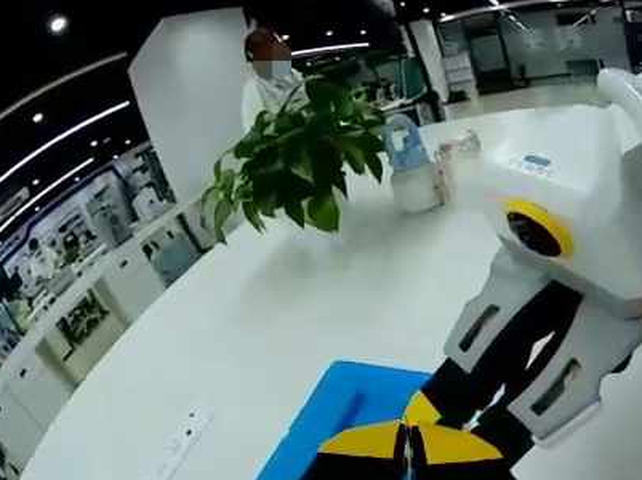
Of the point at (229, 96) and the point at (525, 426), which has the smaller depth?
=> point at (525, 426)
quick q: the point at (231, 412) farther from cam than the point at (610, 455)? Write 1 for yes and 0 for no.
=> 1
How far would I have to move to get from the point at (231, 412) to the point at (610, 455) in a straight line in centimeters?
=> 45.2
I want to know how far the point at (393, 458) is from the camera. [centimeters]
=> 7.8
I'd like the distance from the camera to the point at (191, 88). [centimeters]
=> 275.8
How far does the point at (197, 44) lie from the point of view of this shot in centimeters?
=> 270.1
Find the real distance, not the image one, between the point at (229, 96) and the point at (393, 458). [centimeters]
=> 345.3
